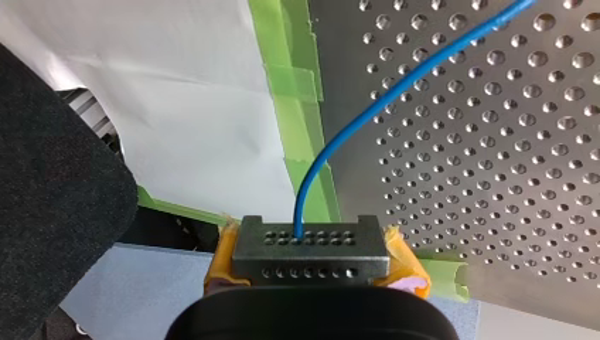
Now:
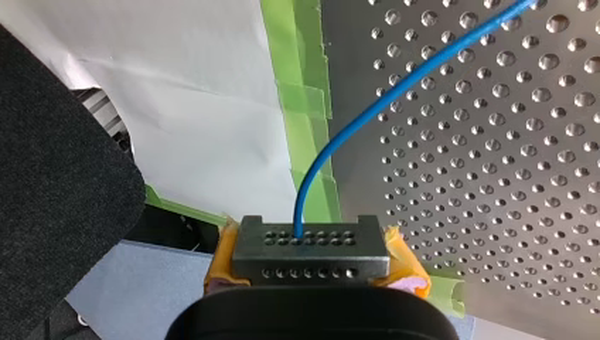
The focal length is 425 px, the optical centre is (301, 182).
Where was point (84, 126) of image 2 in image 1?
[71, 128]
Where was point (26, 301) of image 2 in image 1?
[19, 309]
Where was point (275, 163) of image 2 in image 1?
[267, 153]
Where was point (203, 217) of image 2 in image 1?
[197, 216]
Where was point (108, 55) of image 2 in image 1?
[91, 52]
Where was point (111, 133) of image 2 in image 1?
[99, 135]
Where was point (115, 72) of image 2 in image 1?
[100, 70]
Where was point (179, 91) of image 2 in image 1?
[165, 84]
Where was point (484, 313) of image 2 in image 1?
[489, 296]
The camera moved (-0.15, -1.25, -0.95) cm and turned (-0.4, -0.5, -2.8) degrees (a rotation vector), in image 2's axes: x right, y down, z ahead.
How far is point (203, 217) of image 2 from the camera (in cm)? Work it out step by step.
In image 1: (197, 216)
Lens distortion: small
Without the rotation = (197, 216) rotated by (0.4, 0.5, 2.8) degrees = (200, 208)
Disparity in y = 208 - 217 = -9 px, too small to triangulate
Depth by eye ≈ 55.6 cm
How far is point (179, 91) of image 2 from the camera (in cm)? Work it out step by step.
In image 1: (165, 84)
Lens distortion: small
Without the rotation = (165, 84) rotated by (0.4, 0.5, 2.8) degrees = (174, 75)
Disparity in y = 75 - 91 = -16 px
Pixels from centre = 75 - 182 = -107 px
Depth = (focal length · move down - pixels from centre · move ahead) / disparity = (425 · (-1.25) - (-107) · (-0.95)) / (-16) = (-531.25 - 101.65) / (-16) = -632.9 / (-16) = 39.6 cm
